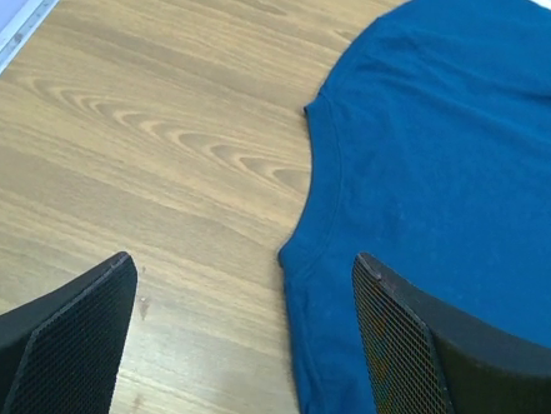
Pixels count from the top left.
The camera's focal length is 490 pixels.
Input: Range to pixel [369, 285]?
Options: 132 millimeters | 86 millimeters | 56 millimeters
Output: 132 millimeters
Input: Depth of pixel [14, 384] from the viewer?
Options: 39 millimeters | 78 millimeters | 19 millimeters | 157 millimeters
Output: 78 millimeters
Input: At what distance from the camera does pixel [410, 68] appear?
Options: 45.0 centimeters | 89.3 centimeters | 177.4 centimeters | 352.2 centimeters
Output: 45.0 centimeters
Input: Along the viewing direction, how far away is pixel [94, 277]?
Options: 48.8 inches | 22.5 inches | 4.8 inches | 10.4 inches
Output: 4.8 inches
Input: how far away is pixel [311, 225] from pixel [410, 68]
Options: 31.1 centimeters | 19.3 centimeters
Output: 19.3 centimeters
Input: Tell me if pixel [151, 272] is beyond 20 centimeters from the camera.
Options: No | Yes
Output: Yes
